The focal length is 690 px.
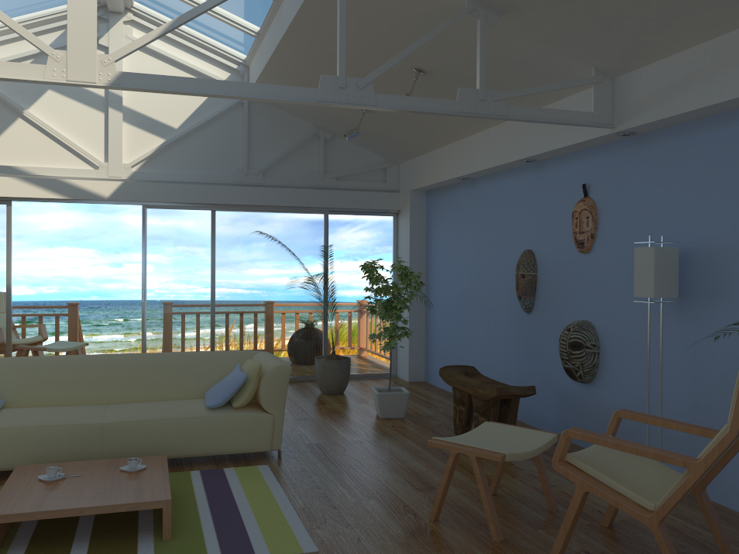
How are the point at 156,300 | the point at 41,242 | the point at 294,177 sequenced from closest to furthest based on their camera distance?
the point at 156,300, the point at 294,177, the point at 41,242

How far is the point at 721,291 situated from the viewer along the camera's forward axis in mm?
3884

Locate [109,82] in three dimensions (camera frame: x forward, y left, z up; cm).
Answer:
(350, 133, 100)

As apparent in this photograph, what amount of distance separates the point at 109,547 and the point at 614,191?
149 inches

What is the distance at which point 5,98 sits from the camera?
6.88 m

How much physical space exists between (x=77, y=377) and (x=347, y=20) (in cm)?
323

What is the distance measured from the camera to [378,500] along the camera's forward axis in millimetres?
3902

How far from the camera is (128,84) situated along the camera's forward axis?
3536mm

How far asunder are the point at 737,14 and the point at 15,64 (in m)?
3.58

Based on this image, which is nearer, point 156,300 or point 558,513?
point 558,513

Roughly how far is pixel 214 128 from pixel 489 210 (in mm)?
3216

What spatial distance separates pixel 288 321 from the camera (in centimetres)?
785

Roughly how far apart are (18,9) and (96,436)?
460 centimetres

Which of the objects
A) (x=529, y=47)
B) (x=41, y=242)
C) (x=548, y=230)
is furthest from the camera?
(x=41, y=242)

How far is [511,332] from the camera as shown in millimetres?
6091

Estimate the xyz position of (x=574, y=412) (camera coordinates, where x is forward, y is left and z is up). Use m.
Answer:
(5.20, -1.54, -1.02)

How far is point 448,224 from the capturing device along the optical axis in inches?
290

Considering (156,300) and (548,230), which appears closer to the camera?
(548,230)

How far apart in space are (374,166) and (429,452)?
411cm

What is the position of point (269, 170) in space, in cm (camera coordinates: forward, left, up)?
(778, 113, 121)

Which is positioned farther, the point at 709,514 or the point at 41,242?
the point at 41,242

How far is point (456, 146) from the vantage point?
6.70m

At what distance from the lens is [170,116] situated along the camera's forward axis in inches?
293
